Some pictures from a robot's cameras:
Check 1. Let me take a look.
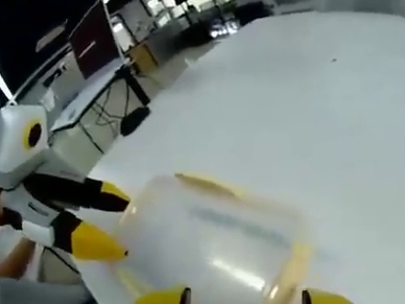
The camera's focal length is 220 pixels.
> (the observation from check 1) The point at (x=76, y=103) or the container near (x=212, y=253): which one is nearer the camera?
container near (x=212, y=253)
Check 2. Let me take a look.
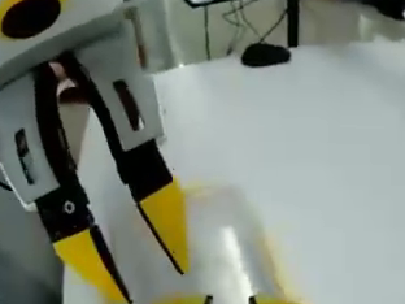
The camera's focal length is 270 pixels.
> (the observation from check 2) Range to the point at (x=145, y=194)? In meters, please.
0.129
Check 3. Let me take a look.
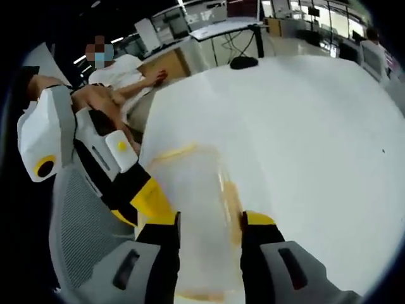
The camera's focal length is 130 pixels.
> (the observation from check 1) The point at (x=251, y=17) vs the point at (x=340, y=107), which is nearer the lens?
point at (x=340, y=107)
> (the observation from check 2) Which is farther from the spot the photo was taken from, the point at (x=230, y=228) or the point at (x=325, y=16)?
point at (x=325, y=16)
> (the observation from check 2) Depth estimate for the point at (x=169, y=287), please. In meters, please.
0.220
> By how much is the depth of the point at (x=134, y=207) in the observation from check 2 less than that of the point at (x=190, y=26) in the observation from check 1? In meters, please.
4.231
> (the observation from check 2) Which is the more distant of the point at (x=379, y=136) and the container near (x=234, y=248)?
point at (x=379, y=136)
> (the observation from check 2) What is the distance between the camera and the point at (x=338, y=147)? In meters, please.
0.311
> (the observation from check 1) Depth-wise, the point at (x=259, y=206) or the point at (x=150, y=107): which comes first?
point at (x=259, y=206)
